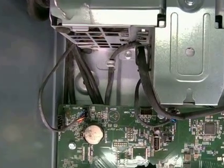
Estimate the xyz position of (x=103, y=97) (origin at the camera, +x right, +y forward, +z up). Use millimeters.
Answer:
(-9, 244, -15)

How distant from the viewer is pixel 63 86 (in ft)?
0.797

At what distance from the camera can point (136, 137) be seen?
22.2 centimetres

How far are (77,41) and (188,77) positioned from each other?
112 millimetres

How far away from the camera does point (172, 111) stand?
214mm

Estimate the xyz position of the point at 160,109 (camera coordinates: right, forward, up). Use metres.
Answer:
(0.037, 0.159, -0.020)

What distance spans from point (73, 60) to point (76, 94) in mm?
39

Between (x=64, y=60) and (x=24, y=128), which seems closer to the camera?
(x=24, y=128)

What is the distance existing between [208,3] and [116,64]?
12.4 cm

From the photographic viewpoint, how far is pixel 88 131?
0.221 metres

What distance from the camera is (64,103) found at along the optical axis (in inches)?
9.41

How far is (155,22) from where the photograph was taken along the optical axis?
14.3cm

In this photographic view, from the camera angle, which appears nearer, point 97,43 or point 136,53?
point 136,53

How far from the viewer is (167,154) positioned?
21.8 cm

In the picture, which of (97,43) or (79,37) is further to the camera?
(97,43)

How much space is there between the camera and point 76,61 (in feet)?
0.776

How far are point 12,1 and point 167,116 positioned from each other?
143 millimetres

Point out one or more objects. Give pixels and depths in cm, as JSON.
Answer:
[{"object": "green circuit board", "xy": [119, 135], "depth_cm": 22.4}]
